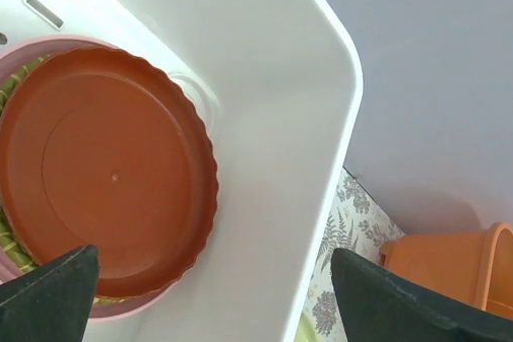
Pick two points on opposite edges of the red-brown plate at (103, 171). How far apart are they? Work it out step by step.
Real span: about 16.4 cm
Edge pixels: (4, 107), (208, 235)
Apparent span = sqrt((208 - 4)^2 + (235 - 107)^2) = 241 px
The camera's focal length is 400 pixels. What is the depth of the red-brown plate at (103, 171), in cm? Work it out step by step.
Distance = focal length * real span / apparent span = 400 * 16.4 / 241 = 27.2 cm
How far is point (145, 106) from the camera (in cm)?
30.4
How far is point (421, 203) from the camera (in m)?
0.63
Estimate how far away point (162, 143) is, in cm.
31.1
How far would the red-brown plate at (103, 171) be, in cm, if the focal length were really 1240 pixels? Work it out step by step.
Distance = focal length * real span / apparent span = 1240 * 16.4 / 241 = 84.4 cm
